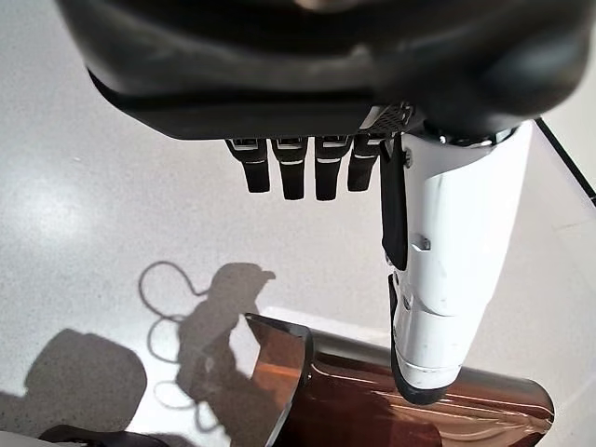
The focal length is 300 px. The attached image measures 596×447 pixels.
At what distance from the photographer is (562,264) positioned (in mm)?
981

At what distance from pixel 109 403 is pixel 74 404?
0.04 metres

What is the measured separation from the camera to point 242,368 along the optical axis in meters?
0.51

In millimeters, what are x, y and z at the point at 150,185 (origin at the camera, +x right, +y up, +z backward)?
(-297, 63, -578)

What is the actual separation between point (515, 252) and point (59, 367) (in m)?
1.10

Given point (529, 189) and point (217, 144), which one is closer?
point (217, 144)

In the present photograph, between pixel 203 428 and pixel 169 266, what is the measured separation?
0.26m

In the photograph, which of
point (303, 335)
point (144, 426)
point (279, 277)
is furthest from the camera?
point (279, 277)

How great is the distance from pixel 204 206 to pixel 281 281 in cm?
21.4

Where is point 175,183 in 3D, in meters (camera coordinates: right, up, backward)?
(-0.258, 0.069, -0.598)

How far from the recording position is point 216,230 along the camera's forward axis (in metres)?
0.59

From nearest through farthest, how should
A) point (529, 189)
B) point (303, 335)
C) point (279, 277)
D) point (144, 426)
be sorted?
point (303, 335), point (144, 426), point (279, 277), point (529, 189)

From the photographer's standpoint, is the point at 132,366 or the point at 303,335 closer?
the point at 303,335

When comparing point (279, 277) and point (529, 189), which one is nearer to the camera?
point (279, 277)

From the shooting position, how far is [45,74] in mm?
604

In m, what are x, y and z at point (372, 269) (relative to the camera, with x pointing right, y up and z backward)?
(0.146, -0.113, -0.676)

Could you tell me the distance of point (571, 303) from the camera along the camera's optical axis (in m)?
0.92

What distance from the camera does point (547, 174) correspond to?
118.3cm

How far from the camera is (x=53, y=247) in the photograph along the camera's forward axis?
1.578 ft

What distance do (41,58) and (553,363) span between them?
1.39m

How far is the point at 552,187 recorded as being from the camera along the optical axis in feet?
3.79

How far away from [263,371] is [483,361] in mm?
533

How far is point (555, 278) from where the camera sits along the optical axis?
0.94 metres
